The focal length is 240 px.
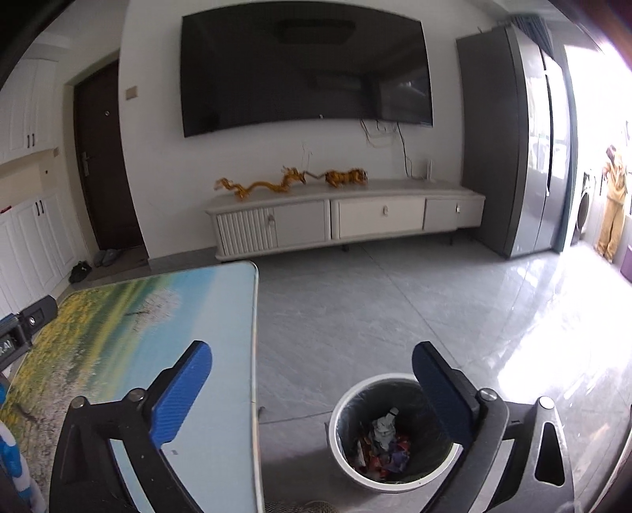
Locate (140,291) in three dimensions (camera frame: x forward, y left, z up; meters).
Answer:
(0.417, 0.359, -0.035)

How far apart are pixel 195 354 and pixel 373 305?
1019 mm

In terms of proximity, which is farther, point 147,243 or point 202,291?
point 147,243

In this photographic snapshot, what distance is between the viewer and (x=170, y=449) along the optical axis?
16.7 centimetres

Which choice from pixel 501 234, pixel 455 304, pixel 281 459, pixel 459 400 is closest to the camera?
pixel 459 400

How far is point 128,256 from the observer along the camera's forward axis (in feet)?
5.715

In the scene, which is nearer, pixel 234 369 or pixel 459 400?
pixel 459 400

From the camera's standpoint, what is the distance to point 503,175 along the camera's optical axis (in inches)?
45.71

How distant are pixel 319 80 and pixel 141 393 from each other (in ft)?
4.952

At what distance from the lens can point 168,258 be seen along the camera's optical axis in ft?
4.828

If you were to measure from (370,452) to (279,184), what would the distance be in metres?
1.361

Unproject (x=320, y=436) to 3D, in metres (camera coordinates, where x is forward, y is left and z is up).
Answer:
(0.569, -0.024, -0.450)

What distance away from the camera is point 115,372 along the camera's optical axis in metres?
0.242

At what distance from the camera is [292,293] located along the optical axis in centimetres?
116.8

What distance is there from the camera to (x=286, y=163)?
4.331 feet

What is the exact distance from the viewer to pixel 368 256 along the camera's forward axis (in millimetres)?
1426

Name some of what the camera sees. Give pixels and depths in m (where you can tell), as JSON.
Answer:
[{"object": "low white TV cabinet", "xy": [379, 215], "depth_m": 1.311}, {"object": "big dark screen", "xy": [304, 67], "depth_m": 0.987}, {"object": "grey fridge", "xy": [514, 138]}, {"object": "white round bin", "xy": [342, 410], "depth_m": 0.402}, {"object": "table", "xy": [221, 324], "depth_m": 0.332}]

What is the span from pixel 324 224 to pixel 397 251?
53.0 centimetres
